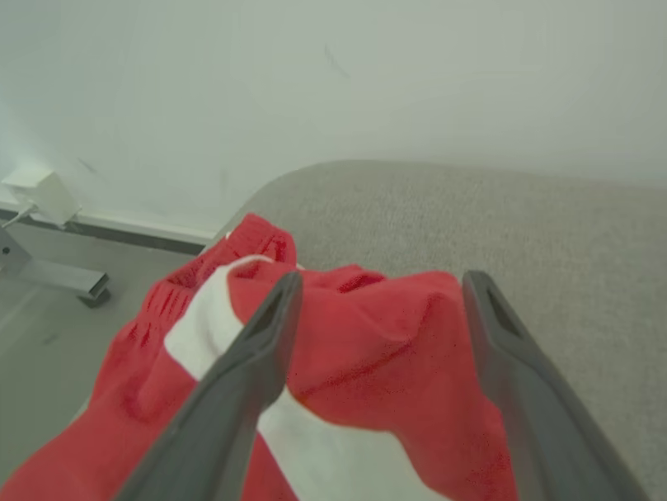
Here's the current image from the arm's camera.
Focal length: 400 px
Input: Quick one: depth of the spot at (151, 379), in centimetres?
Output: Around 14.0 cm.
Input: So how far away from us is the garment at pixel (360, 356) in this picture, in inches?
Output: It's roughly 4.7 in from the lens.
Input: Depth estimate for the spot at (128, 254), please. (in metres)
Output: That's 0.790 m.
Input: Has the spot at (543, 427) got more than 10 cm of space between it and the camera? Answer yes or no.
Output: no
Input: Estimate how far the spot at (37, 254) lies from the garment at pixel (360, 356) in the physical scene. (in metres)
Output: I'd say 0.891 m.
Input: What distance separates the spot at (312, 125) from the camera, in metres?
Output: 0.474 m, roughly.
